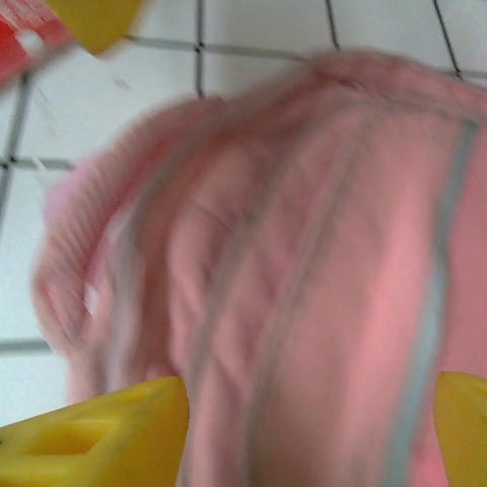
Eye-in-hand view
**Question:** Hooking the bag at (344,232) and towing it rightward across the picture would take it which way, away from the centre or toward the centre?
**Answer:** Away from the centre.

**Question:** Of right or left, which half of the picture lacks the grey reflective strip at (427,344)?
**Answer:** Left.

